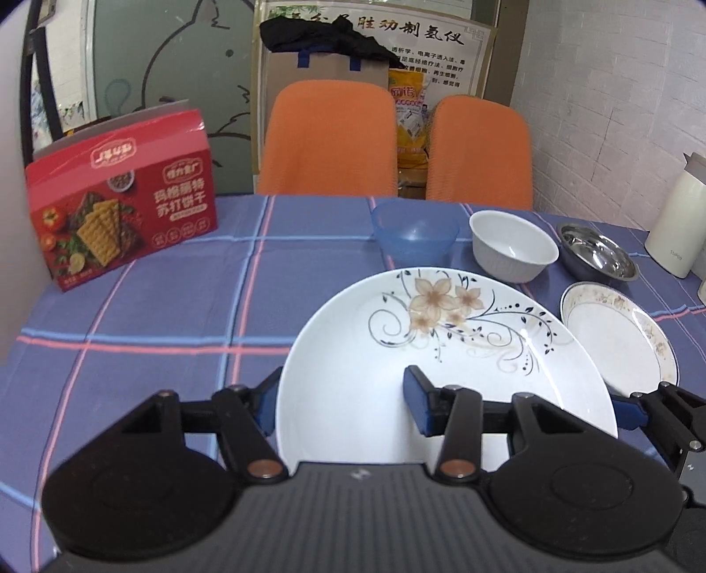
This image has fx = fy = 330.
Prompt: distance from the spot at <253, 188> to the spot at <257, 453> in centimetres?
Response: It's about 150.9 centimetres.

Prompt: With the spot at <451, 321> as zero, what's the depth of the spot at <453, 54> in centimetres?
Response: Roughly 86.7 centimetres.

Prompt: What distance separates the spot at <202, 357> from the spot at <451, 321> in centimetres?
Response: About 19.3 centimetres.

Prompt: Please give distance of the spot at <453, 54> from the spot at <379, 377>. Measure in centimetres.
Response: Looks like 139.3 centimetres.

Prompt: how far away is the spot at <259, 332> from the camera in this shot
Measure in centimetres.
Response: It's 26.8 centimetres away.

Prompt: Quick sanity check: the spot at <253, 188> more than 75 centimetres out from the camera? Return a boolean.
Response: true

